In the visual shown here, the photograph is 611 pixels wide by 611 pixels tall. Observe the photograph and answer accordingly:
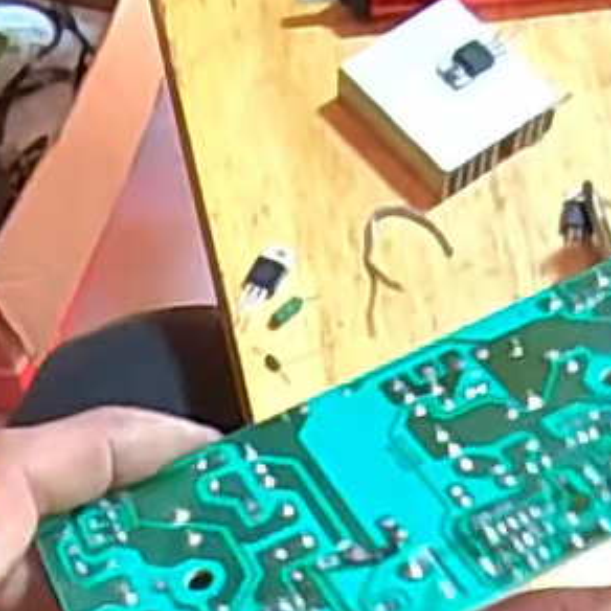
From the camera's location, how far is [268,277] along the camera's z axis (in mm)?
406

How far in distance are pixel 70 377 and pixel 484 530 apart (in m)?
0.230

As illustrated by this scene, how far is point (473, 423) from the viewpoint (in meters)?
0.271

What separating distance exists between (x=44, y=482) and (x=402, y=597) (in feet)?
0.249

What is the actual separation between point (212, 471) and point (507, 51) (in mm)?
206

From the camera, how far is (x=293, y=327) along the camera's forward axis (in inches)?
15.66

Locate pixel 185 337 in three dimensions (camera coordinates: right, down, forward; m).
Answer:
(-0.040, 0.011, 0.438)

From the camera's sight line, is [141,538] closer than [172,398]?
Yes

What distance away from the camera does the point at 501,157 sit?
0.426 m

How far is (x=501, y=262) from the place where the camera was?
0.407 m

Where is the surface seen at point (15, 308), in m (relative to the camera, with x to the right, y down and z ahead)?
(-0.190, 0.003, 0.874)

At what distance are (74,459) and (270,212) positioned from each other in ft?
0.555

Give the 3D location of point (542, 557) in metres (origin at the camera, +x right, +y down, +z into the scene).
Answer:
(0.044, 0.046, 0.240)

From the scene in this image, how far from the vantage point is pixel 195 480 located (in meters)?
0.277

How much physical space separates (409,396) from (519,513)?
0.141ft

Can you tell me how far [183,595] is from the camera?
25.2 cm

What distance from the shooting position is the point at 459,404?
10.91 inches

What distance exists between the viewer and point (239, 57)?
450mm

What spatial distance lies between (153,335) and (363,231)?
0.083m
